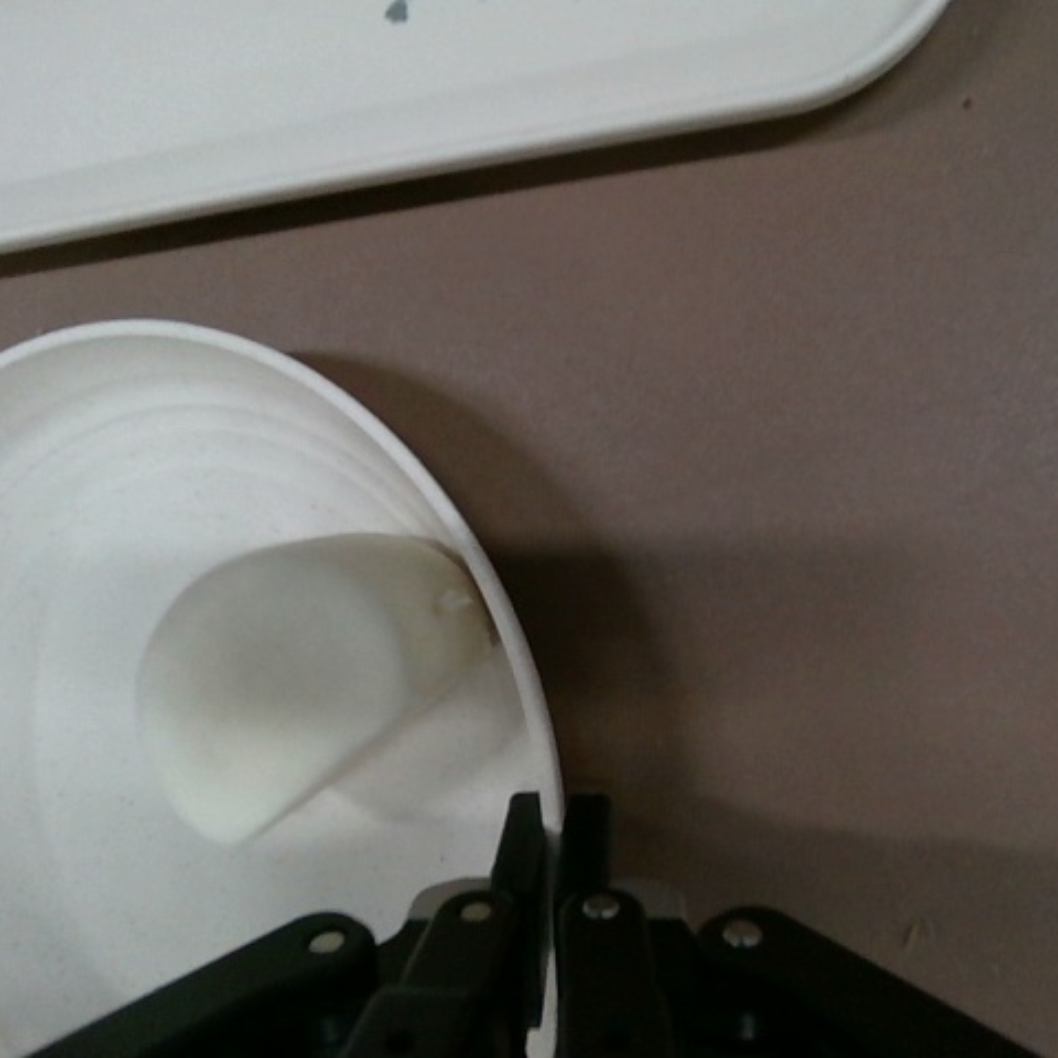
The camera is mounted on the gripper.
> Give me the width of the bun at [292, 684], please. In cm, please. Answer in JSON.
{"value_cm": 6.4}
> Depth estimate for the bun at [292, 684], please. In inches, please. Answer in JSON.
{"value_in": 6.2}
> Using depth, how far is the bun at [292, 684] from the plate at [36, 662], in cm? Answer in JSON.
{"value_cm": 9.3}
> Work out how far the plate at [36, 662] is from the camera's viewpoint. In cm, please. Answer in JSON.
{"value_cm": 20.4}
